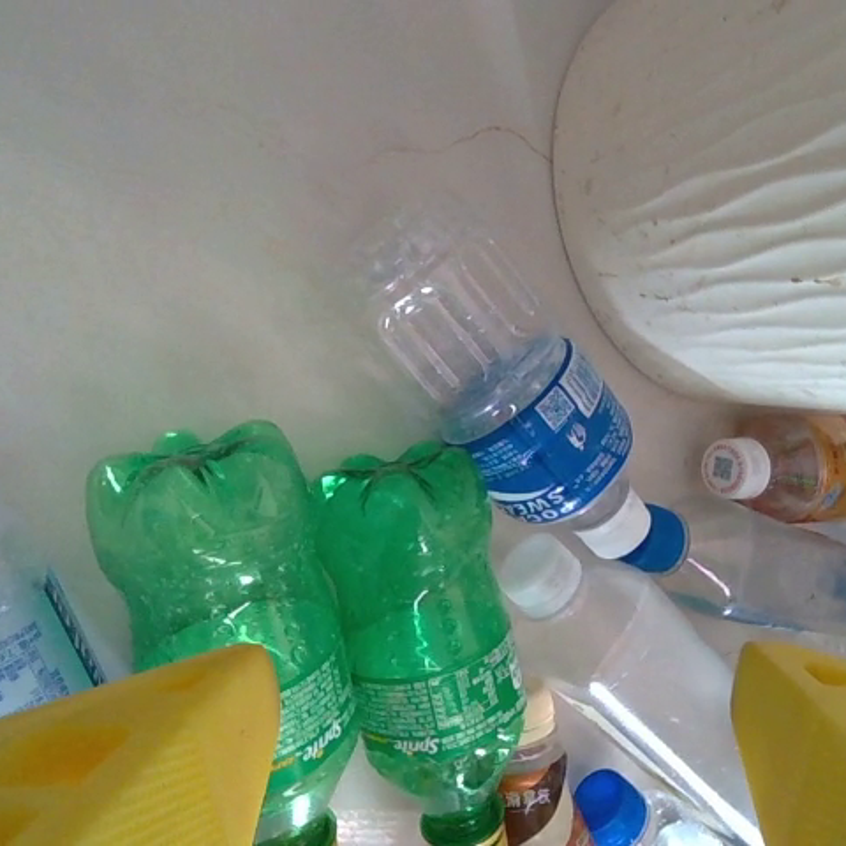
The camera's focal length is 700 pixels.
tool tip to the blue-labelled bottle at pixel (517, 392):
154 millimetres
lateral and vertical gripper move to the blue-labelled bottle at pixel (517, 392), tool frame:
right: 6 millimetres, down: 23 millimetres
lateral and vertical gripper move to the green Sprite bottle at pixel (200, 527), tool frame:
left: 80 millimetres, down: 33 millimetres
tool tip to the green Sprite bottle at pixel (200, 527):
120 millimetres
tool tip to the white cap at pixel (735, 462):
274 millimetres
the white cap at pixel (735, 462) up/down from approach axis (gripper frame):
down: 93 millimetres
